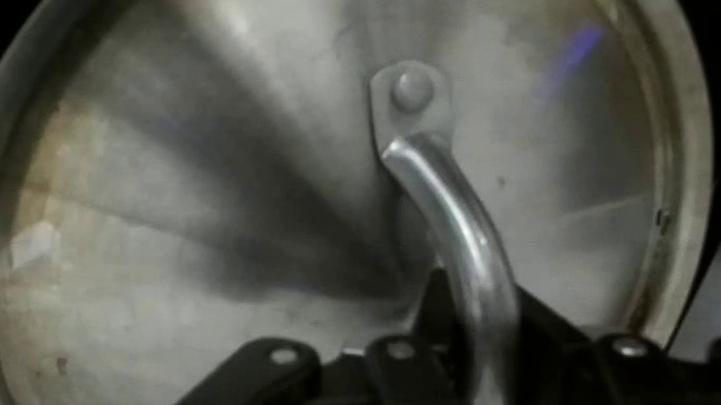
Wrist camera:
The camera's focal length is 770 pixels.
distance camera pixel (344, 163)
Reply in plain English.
From the lens, pixel (344, 163) is about 16.7 cm away.
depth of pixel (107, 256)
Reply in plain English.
The distance between the lens and pixel (107, 256) is 16.2 cm.
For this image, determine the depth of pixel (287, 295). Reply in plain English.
Pixel (287, 295) is at a depth of 17.1 cm.
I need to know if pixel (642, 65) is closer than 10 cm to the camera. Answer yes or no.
no
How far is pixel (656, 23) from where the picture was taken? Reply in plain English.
From the lens, pixel (656, 23) is about 19.2 cm away.
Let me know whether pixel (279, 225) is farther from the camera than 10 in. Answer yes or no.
no
